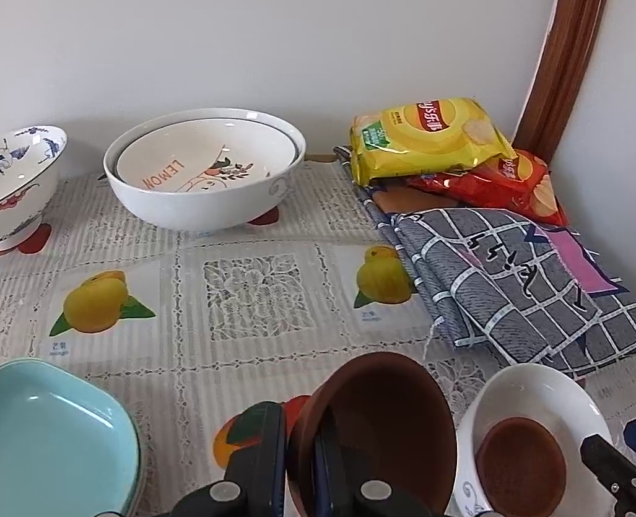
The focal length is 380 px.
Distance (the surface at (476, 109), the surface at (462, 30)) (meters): 0.165
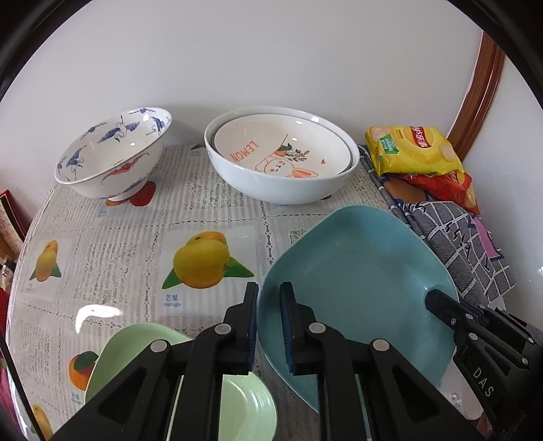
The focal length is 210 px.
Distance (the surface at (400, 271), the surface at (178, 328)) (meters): 0.198
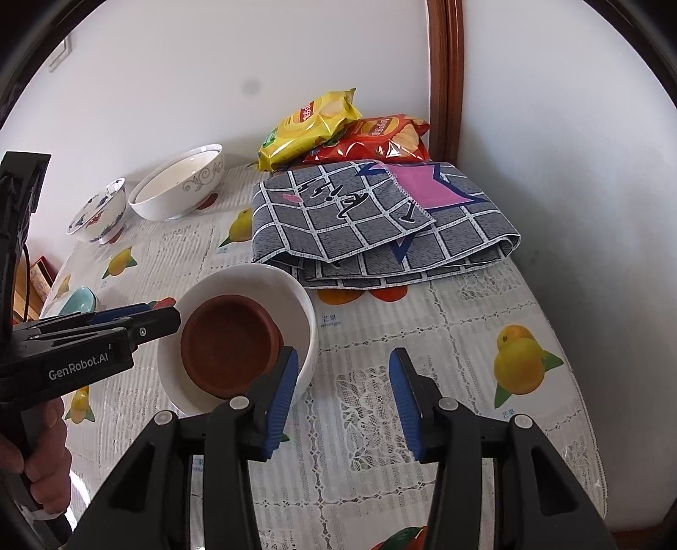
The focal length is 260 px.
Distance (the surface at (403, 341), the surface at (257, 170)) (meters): 0.409
